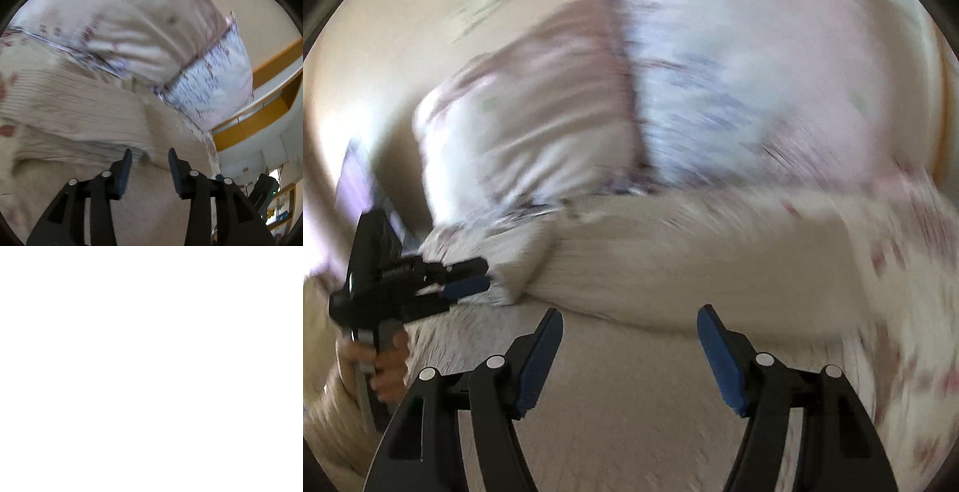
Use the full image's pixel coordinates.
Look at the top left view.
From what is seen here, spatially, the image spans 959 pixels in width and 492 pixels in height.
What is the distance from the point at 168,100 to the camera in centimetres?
37.4

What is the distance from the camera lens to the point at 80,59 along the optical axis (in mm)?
168

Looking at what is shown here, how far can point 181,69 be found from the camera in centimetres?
31.7

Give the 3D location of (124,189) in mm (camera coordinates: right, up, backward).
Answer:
(-20, -48, -75)

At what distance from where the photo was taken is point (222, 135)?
161.2 centimetres

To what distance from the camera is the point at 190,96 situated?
1.205 ft

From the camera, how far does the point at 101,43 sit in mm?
164

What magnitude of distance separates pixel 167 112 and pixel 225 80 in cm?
25.4

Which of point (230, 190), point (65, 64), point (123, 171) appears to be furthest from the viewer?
point (65, 64)

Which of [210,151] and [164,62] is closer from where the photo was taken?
[164,62]

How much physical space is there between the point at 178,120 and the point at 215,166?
38.8 centimetres

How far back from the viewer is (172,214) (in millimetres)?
158

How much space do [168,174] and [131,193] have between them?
0.095 meters

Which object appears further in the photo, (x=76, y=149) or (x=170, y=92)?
(x=170, y=92)

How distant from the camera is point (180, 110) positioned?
0.432m

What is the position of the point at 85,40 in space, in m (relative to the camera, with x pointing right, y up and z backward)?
(-0.122, 0.155, -0.149)

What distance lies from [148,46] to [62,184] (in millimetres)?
260
